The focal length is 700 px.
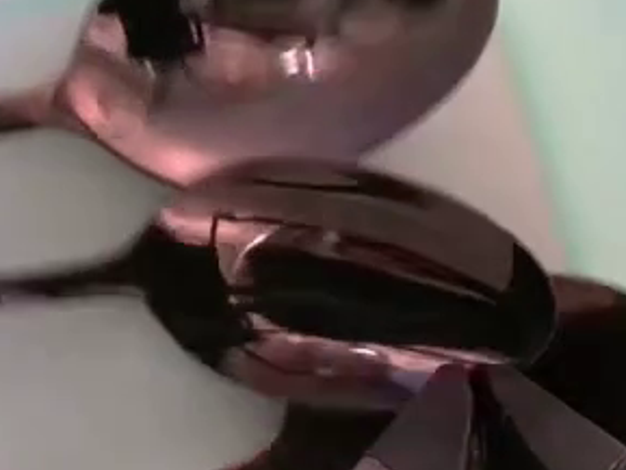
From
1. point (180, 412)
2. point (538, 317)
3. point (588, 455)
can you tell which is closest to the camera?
point (588, 455)

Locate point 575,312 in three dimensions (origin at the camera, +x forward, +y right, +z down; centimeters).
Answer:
(10.7, 4.2, 1.2)

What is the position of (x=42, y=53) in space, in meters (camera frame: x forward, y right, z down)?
(0.127, -0.044, -0.030)

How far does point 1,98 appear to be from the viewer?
0.125m

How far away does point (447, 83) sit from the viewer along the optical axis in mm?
108

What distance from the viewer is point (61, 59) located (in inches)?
4.99

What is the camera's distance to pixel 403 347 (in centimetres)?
10.6

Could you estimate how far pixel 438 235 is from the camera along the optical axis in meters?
0.107

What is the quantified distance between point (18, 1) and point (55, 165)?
0.027 m

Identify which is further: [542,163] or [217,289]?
[542,163]

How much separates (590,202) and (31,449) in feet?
0.368

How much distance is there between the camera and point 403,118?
110 mm

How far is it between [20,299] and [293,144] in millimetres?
55

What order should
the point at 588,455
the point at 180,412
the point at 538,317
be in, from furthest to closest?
1. the point at 180,412
2. the point at 538,317
3. the point at 588,455

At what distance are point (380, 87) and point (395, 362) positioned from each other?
4.1 cm

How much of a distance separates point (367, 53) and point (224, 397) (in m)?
0.065

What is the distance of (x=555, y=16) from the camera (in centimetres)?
13.4

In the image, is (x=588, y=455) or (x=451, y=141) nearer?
(x=588, y=455)

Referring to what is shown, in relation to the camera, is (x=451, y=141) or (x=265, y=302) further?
(x=451, y=141)

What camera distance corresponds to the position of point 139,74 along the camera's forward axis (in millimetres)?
108

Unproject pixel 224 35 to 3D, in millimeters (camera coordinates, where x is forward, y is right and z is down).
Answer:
(106, -12, -28)

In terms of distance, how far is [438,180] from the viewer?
0.431 feet

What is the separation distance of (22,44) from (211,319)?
0.186ft
